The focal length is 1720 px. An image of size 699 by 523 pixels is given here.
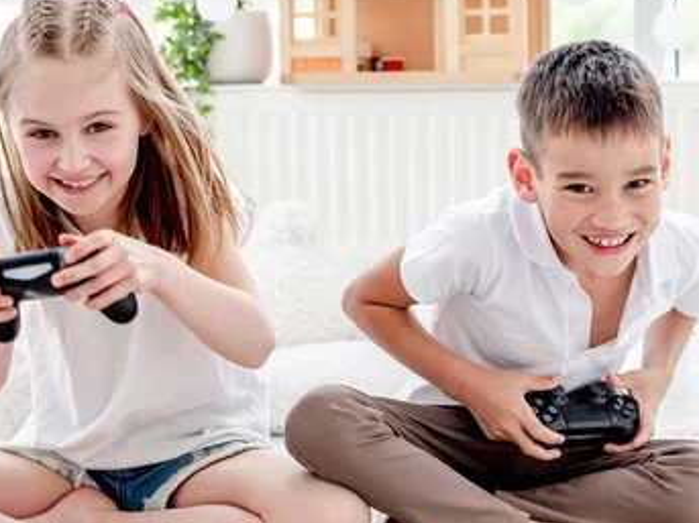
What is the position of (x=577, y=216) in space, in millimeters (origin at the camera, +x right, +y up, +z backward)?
(207, 41, -1568)

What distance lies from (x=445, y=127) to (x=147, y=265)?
5.67ft

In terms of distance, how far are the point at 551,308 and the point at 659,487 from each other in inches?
7.8

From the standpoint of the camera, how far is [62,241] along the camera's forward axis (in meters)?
1.48

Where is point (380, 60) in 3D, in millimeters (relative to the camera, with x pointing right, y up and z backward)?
(56, 374, -3194)

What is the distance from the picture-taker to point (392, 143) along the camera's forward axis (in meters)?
3.22

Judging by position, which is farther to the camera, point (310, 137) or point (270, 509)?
point (310, 137)

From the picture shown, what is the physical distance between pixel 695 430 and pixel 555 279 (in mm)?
657

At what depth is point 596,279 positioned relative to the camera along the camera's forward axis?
1.69 metres

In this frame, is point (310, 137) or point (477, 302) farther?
point (310, 137)

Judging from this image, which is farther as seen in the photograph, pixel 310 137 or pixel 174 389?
pixel 310 137

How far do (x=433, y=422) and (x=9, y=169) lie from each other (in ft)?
1.60

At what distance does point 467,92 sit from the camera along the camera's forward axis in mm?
3172

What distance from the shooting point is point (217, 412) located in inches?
67.0

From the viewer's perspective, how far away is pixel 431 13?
317cm

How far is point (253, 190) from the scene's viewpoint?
330 centimetres

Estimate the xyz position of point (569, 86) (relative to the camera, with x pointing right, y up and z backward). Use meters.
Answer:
(0.20, 0.16, -1.58)

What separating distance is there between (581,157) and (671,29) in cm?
136

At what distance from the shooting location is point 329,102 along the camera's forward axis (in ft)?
10.6

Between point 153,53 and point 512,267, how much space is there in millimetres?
405

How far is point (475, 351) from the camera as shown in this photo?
1.72 metres
